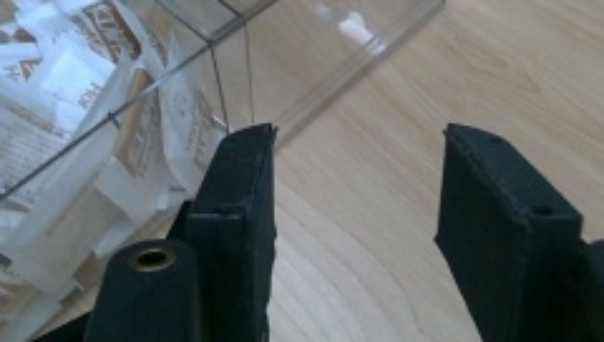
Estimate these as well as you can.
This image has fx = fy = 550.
range to point (x=318, y=11): 9.3 inches
range to point (x=124, y=277): 2.6 inches
range to point (x=36, y=46): 10.2 inches
range to point (x=127, y=197): 9.3 inches
